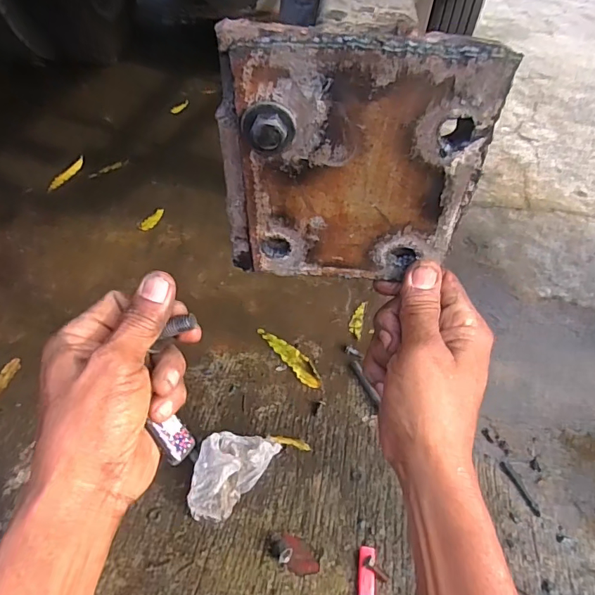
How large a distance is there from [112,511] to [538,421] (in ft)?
2.770

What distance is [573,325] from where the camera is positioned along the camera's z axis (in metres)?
1.045

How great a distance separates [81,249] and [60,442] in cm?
105.4

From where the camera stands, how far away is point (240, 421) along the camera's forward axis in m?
0.847

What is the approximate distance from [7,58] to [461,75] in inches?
94.91

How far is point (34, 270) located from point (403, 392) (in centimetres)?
110.4

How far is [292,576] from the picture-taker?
0.661 metres

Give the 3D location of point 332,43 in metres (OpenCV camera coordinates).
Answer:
(0.014, -0.105, 0.190)

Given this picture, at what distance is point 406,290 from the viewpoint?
286 millimetres

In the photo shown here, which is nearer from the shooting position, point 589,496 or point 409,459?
point 409,459

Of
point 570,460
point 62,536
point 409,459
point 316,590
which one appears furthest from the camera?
point 570,460

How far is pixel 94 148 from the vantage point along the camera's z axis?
1535 millimetres

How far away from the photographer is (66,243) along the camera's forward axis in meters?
1.177

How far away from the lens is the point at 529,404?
2.931 ft

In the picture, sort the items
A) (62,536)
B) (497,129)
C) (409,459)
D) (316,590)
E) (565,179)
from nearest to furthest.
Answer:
(62,536), (409,459), (316,590), (565,179), (497,129)

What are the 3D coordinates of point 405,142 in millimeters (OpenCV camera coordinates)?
(52, -75, 221)

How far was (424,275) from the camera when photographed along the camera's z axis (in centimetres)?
28.2

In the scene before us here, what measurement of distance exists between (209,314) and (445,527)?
0.836 m

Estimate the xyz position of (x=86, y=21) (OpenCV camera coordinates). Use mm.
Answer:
(-860, -1123, 1869)

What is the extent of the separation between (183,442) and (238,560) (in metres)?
0.490

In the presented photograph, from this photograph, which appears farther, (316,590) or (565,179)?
(565,179)

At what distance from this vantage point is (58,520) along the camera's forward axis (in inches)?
8.67

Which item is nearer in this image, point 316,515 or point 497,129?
point 316,515
